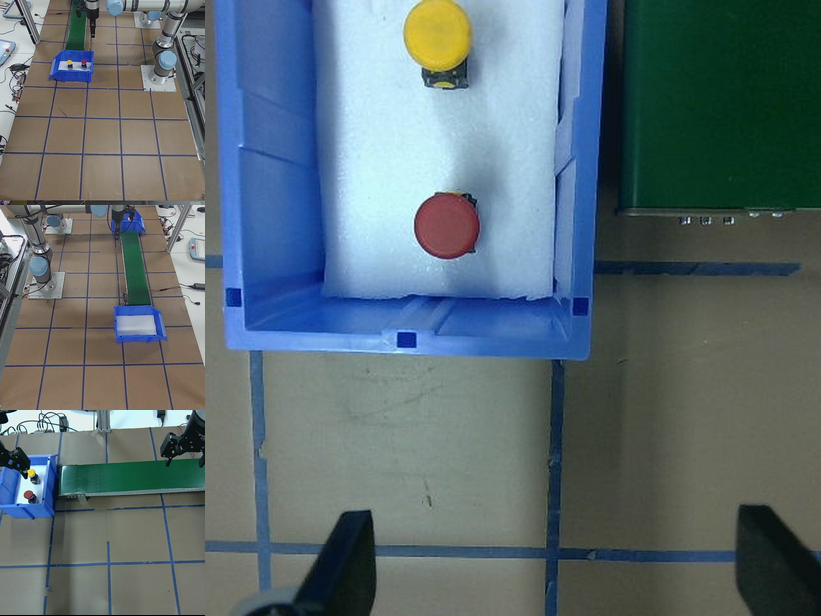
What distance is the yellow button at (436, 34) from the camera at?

331 mm from the camera.

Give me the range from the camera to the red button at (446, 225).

343 mm from the camera.

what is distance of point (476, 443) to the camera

478 mm, roughly.

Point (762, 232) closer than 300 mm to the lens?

No.

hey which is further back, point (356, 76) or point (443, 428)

That's point (443, 428).

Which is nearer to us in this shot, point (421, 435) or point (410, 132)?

Point (410, 132) is closest.

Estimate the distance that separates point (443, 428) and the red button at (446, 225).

Straight line: 197 mm.

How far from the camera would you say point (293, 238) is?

The depth is 385 mm.

